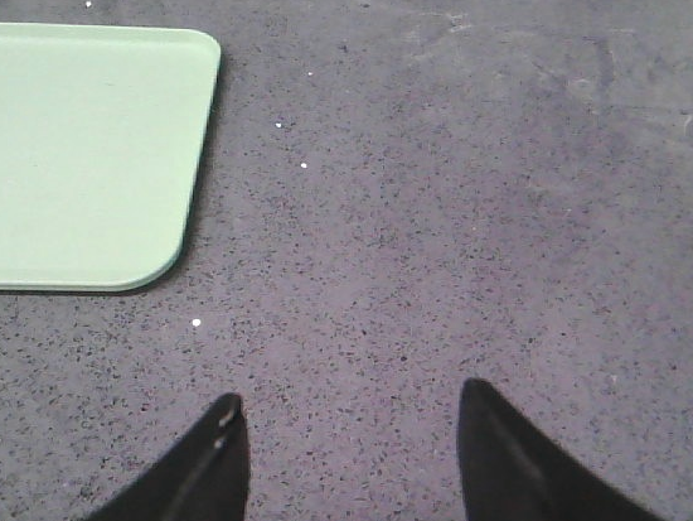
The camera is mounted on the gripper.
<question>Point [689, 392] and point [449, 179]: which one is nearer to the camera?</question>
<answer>point [689, 392]</answer>
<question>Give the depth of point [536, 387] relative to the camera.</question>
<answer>approx. 330 millimetres</answer>
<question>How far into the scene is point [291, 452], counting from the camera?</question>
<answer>approx. 303 millimetres</answer>
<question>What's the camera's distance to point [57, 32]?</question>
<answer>approx. 514 millimetres</answer>
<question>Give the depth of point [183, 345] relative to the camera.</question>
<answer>approx. 339 millimetres</answer>
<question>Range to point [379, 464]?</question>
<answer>approx. 300 millimetres</answer>
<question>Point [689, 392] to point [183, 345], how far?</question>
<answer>approx. 272 millimetres</answer>
